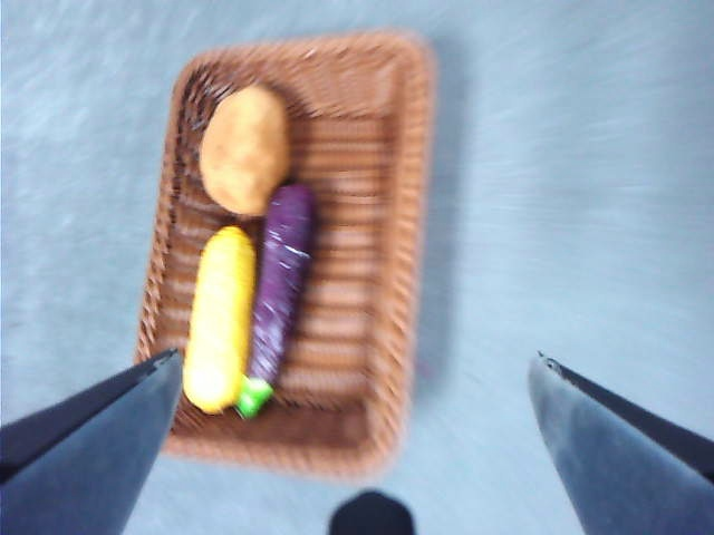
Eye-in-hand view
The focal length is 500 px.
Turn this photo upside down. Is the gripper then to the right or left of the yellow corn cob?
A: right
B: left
B: left
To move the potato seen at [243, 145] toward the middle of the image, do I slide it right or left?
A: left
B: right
B: right
